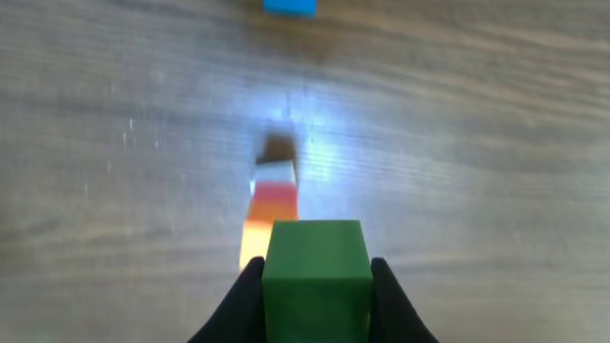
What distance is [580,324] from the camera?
298 millimetres

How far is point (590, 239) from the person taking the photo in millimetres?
261

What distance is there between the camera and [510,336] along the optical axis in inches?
11.86

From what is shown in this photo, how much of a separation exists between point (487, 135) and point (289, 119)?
0.13 meters

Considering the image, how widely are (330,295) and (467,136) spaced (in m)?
0.18

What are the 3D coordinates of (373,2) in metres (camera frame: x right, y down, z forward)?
(0.039, -0.096, 0.194)

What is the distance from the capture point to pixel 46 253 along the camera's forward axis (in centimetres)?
26.0

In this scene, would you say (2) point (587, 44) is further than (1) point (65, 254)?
No

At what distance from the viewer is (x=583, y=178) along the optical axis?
0.24 metres

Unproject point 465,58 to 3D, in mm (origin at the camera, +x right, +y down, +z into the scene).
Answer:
(98, -69, 208)

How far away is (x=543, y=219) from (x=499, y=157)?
6.8cm

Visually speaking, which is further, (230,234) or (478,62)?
(230,234)

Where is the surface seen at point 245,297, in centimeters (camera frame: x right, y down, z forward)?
(-1.4, 2.9, 7.9)

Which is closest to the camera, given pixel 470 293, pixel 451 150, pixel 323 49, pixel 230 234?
pixel 323 49

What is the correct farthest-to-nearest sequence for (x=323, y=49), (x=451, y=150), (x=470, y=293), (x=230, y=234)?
(x=470, y=293)
(x=230, y=234)
(x=451, y=150)
(x=323, y=49)

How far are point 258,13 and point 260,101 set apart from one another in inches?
1.98

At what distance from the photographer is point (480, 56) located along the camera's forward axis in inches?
8.23

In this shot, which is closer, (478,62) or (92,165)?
(478,62)

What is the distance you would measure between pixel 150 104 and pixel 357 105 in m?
0.13

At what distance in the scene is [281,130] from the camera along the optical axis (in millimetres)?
224

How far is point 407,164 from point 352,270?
0.538ft

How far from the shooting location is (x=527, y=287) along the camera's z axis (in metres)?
0.28

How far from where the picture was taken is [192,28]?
7.84 inches
